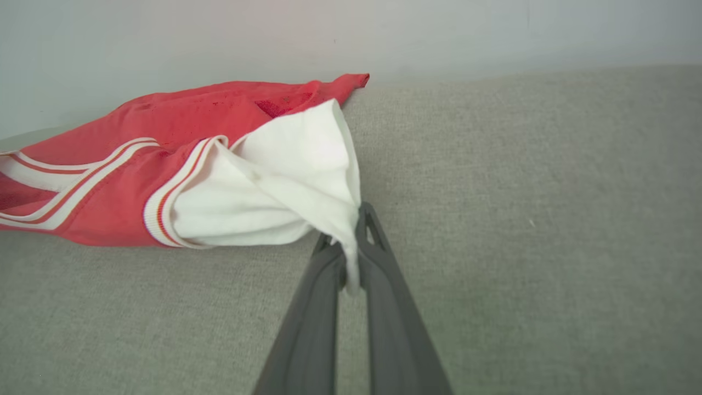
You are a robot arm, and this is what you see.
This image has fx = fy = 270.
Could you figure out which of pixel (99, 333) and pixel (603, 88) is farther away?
pixel (603, 88)
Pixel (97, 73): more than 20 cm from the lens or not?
yes
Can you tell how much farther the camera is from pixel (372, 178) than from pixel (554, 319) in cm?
5.8 cm
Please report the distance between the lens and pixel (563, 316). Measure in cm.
12.4 cm
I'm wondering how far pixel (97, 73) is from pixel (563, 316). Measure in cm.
65.9 cm
